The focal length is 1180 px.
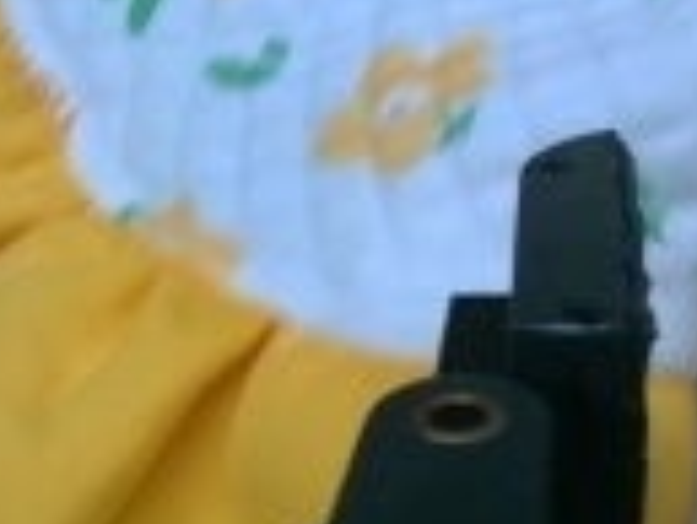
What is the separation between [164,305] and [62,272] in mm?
20

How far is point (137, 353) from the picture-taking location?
168 mm

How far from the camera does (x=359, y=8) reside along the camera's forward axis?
0.659 ft

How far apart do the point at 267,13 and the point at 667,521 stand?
0.362ft

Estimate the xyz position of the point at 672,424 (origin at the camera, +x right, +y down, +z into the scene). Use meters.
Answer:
(0.041, 0.021, 0.146)

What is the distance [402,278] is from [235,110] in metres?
0.048

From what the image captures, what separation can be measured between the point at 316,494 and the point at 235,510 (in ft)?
0.079

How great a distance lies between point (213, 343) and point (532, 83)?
5.8cm

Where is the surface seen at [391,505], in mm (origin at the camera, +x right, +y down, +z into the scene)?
(3, 13, 64)

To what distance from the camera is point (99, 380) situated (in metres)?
0.167

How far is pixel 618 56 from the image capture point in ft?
0.538

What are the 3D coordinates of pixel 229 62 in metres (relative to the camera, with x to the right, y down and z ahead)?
(-0.019, -0.034, 0.203)

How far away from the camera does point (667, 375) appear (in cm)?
14.8

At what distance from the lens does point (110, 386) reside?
165 millimetres

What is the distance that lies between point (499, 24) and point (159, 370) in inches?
2.91

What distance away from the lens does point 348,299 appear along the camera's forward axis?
0.541ft

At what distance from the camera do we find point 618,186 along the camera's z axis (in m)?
0.094

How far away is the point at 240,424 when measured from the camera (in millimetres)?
159
